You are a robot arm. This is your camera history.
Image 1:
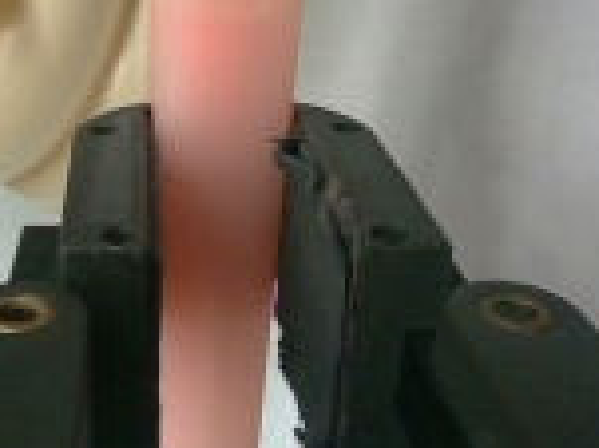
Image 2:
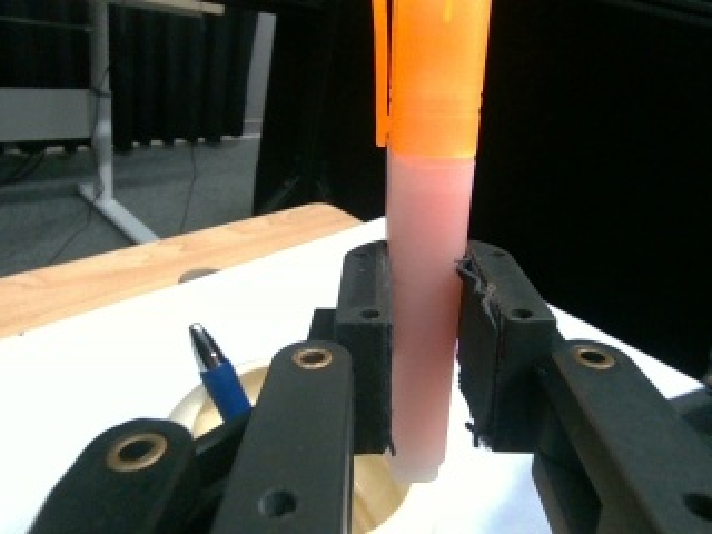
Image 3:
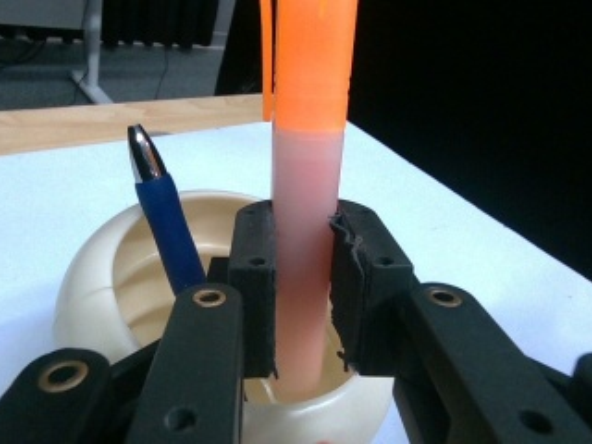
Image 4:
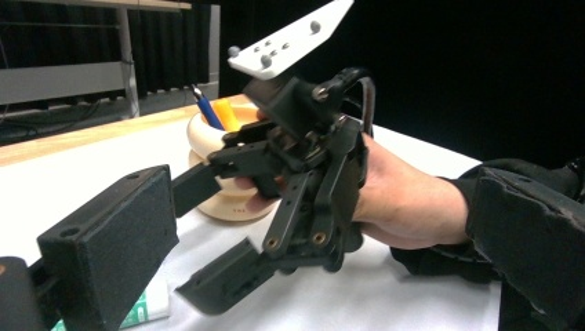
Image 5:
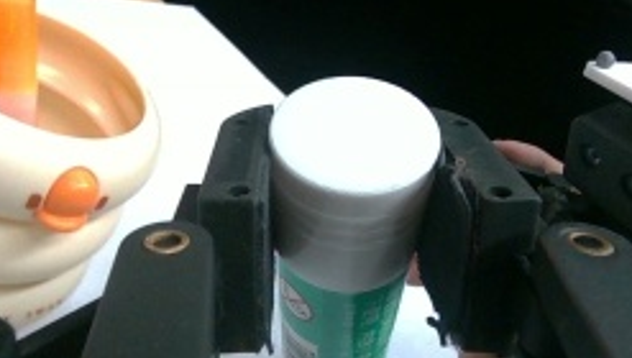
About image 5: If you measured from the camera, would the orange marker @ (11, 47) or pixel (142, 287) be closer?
pixel (142, 287)

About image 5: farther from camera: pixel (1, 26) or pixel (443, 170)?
pixel (1, 26)

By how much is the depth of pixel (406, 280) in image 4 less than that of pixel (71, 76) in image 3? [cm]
134.7 centimeters

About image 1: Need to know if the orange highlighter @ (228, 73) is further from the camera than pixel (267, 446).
no

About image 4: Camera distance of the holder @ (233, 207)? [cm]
29.8 centimeters

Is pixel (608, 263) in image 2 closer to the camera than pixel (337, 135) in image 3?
no

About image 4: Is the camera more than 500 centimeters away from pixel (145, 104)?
no

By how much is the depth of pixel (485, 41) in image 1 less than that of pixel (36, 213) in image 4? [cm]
11.5 centimeters

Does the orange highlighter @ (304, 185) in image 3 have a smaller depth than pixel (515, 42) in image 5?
yes

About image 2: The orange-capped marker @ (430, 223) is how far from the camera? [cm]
8.9 centimeters

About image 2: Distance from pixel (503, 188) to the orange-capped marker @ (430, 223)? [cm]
104.5 centimeters

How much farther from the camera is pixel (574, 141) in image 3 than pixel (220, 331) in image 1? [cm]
69.2 centimeters

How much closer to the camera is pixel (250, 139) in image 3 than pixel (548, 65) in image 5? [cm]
61.9 centimeters

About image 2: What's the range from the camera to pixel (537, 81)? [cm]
99.2 centimeters

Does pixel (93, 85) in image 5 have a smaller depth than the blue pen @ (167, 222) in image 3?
no

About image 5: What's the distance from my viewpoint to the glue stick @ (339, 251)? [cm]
9.6 centimeters

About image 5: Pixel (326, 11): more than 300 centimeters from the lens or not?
no

